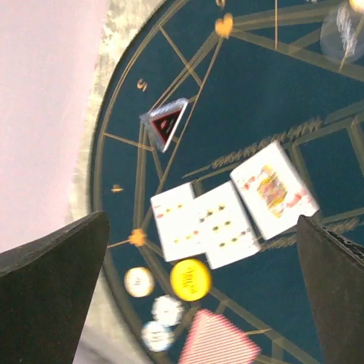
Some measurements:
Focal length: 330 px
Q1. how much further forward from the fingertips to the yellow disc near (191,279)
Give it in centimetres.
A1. 8.6 cm.

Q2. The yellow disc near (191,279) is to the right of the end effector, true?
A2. No.

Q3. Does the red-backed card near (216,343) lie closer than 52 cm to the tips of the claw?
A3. Yes.

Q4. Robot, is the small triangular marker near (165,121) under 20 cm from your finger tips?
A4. No.

